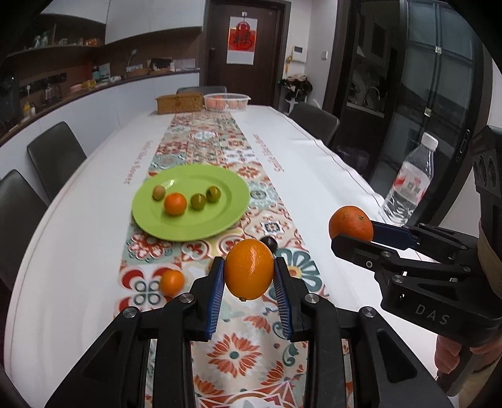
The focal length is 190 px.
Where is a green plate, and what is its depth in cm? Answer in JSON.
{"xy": [226, 217], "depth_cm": 31.2}
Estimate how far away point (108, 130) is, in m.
1.33
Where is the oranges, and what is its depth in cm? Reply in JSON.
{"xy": [249, 269], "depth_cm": 10.4}
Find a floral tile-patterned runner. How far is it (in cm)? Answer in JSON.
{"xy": [216, 147], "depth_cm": 55.0}
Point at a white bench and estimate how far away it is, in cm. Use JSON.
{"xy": [317, 176], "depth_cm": 47.4}
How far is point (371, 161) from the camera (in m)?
1.32
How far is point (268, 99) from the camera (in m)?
2.21
